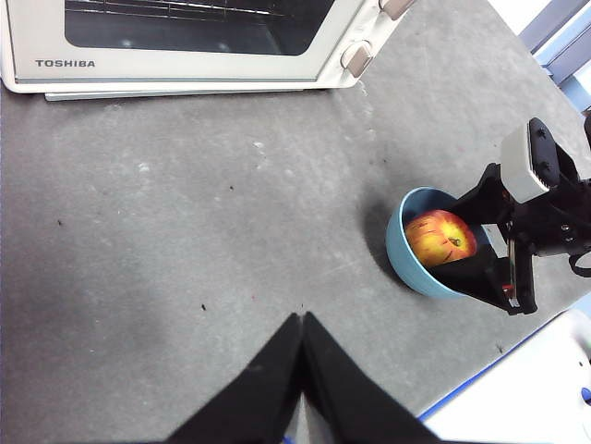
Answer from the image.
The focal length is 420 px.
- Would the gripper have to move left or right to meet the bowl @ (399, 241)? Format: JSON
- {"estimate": "right"}
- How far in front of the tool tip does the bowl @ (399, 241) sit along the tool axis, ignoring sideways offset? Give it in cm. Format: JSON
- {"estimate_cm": 26.9}
